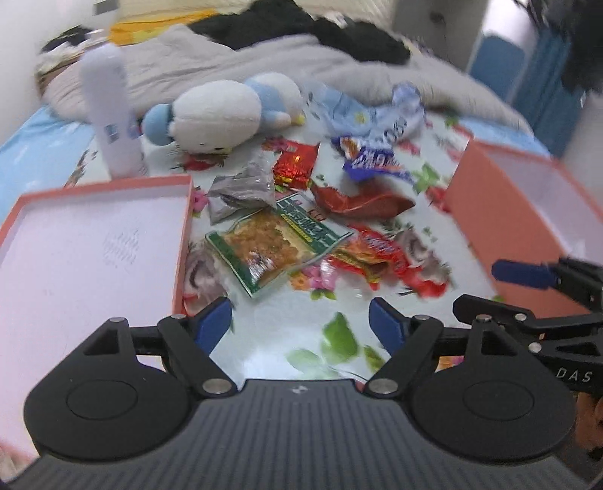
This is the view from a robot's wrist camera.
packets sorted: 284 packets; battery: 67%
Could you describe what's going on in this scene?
Several shiny snack packets and wrappers are scattered on a white floral-patterned surface, with a shallow pinkish-orange tray or lid on the left and a matching box on the right. A white and blue plush toy and a white bottle sit behind them, in front of rumpled grey bedding. A black gripper with blue pads reaches in from the bottom.
Depth reading at pixel (335, 200)?
34 cm
Say which is nearer to the lens: the shallow orange lid @ (181, 241) or the white-and-blue plush toy @ (226, 109).
the shallow orange lid
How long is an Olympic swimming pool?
50 metres
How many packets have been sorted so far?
284 packets
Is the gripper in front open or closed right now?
The gripper is open, with its two blue-padded jaws apart.
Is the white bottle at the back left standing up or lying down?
Standing up
